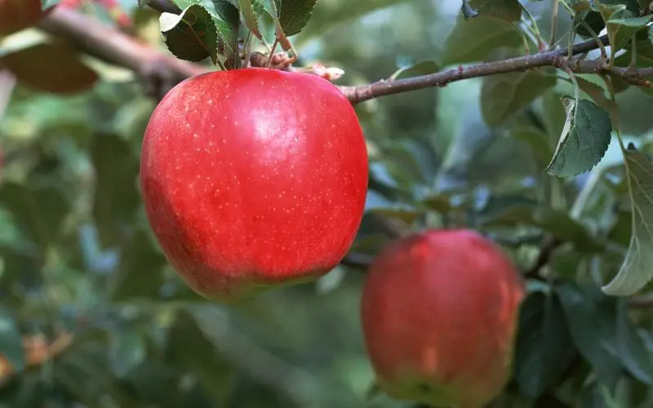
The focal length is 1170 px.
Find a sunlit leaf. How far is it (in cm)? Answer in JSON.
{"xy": [581, 139], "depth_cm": 43.1}
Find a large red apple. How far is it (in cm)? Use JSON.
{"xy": [253, 179], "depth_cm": 41.7}
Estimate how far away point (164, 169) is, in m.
0.425
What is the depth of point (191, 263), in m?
0.432
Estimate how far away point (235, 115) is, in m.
0.418
